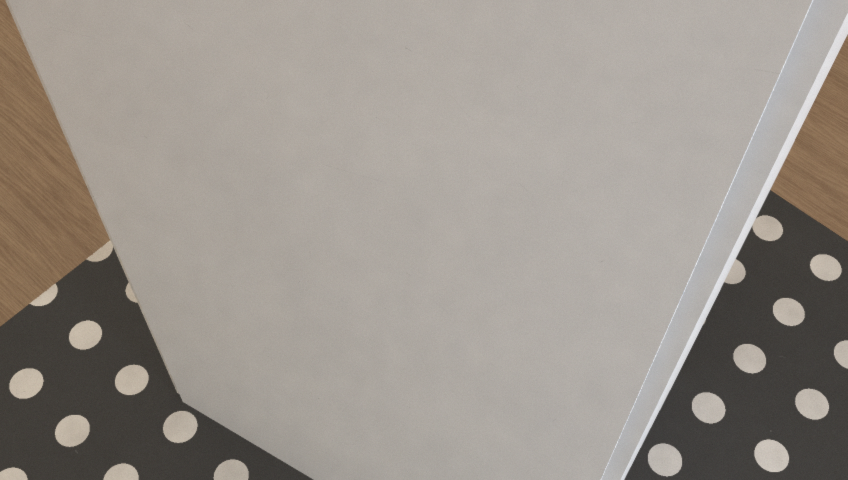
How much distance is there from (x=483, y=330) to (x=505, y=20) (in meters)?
0.177

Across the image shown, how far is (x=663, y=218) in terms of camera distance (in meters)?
0.321

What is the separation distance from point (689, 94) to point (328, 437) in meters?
0.438

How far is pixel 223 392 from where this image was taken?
713 millimetres

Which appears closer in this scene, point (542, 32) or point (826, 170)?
point (542, 32)

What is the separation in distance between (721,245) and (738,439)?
498mm

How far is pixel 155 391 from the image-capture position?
2.601 feet

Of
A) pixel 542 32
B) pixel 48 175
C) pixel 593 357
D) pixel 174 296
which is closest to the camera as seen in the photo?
pixel 542 32

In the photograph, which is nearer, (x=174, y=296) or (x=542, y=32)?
(x=542, y=32)

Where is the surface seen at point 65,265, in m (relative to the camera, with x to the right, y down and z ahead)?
(-0.601, 0.043, 1.812)

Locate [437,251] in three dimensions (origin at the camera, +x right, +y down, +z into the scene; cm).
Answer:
(0.5, 0.4, 41.1)

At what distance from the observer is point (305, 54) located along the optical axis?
14.05 inches

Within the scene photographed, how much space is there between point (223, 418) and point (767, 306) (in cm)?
42.1

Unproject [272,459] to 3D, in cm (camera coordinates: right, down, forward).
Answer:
(-10.7, 15.6, 76.6)

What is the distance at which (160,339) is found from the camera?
0.698m

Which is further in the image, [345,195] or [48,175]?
[48,175]

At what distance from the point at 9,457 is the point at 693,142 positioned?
0.626 metres

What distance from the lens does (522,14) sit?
0.287 metres

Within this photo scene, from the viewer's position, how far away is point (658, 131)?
29.3 cm

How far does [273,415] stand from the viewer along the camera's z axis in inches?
27.24

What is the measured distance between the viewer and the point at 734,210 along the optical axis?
0.307 m

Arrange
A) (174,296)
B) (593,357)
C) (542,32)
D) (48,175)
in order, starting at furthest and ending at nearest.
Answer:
(48,175), (174,296), (593,357), (542,32)
